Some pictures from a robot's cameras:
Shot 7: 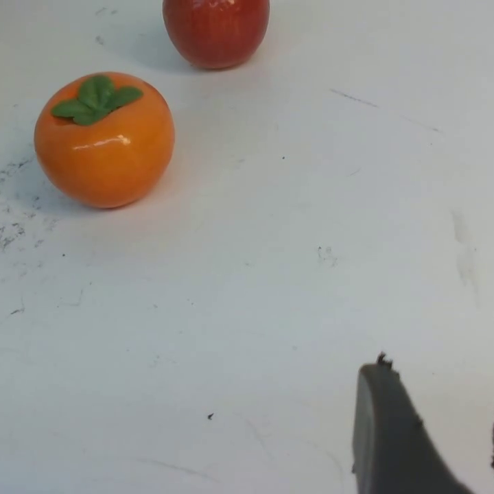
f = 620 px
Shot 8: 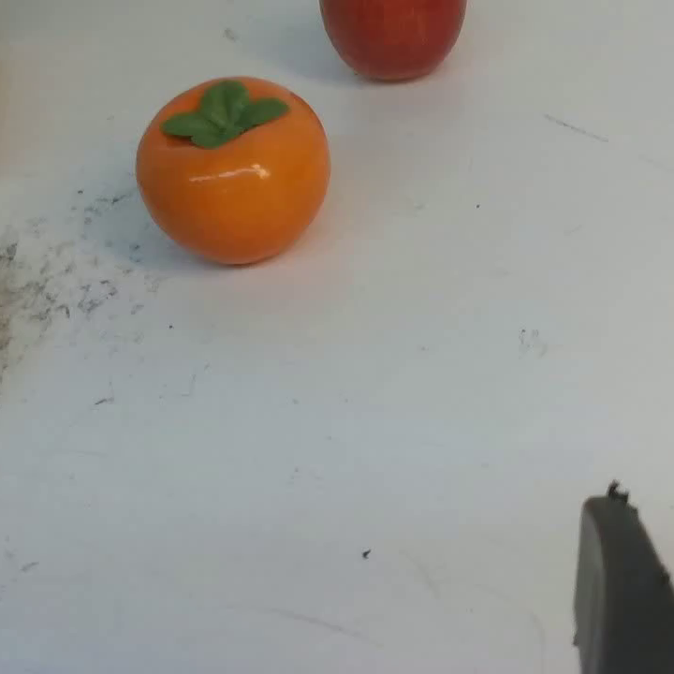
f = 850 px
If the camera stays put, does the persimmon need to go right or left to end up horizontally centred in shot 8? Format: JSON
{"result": "right"}
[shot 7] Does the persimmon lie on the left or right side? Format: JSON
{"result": "left"}
